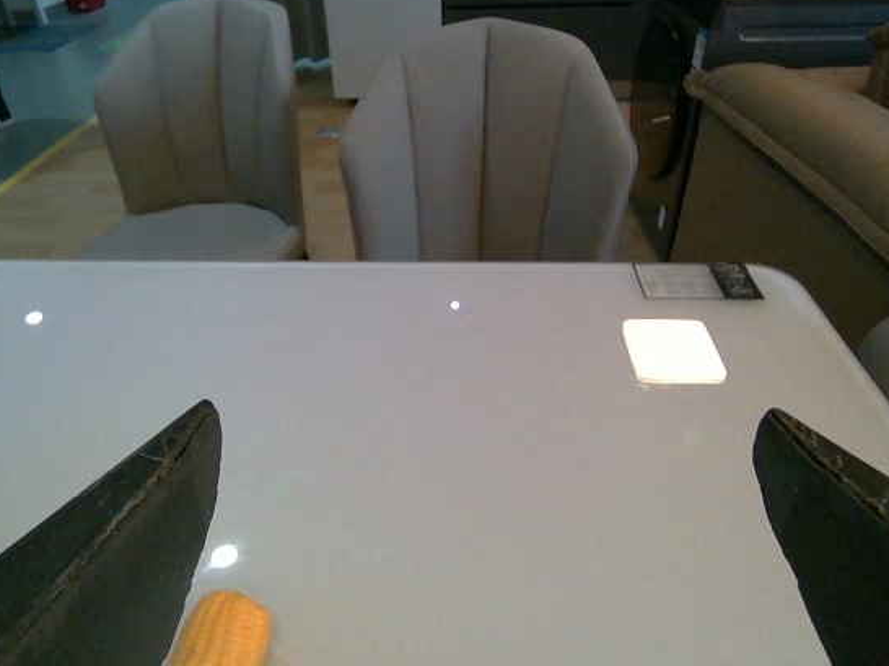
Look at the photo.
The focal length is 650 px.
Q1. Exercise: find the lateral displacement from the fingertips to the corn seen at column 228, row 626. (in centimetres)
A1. left 13.4

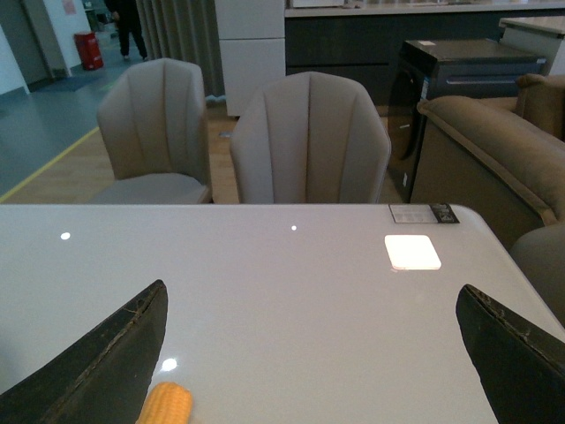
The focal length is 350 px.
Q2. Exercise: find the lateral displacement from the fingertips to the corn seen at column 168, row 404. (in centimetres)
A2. left 13.7

